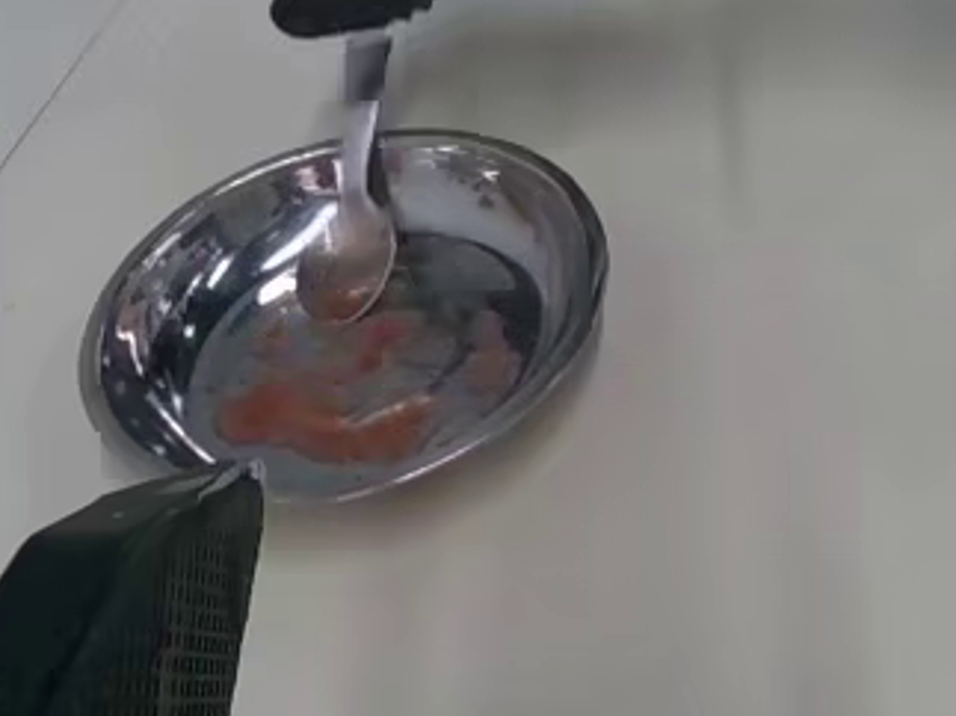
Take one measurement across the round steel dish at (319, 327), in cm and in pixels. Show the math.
Actual size ≈ 13.8 cm
Edges: (89, 414), (598, 223)
Size in pixels = √((598 - 89)² + (414 - 223)²) = 544 px
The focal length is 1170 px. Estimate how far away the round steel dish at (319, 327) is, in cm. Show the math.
Distance from the camera = focal length · actual size / size in pixels = 1170 · 13.8 / 544 = 29.7 cm
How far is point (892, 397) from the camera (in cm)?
28.3
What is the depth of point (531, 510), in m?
0.277
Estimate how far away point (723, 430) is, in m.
0.284
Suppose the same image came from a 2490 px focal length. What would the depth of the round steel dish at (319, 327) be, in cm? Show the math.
Distance from the camera = focal length · actual size / size in pixels = 2490 · 13.8 / 544 = 63.2 cm
